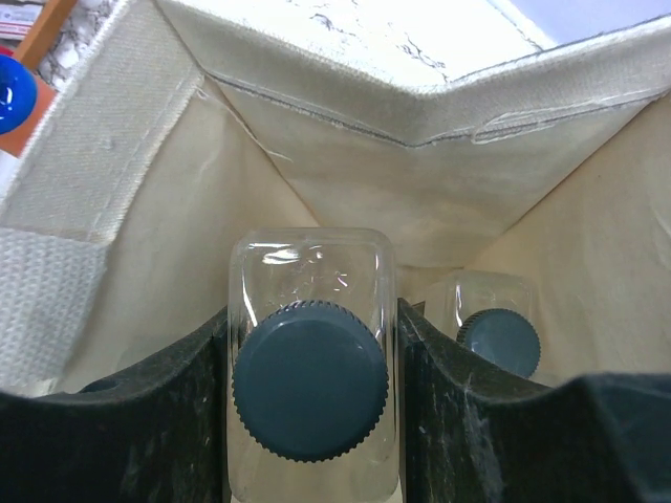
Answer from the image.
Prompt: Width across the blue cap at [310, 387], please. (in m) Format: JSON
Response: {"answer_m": 0.033}

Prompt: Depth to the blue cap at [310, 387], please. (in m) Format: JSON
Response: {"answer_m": 0.089}

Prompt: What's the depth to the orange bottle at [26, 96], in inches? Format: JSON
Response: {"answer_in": 10.4}

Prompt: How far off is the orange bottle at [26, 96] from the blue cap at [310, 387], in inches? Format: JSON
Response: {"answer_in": 11.5}

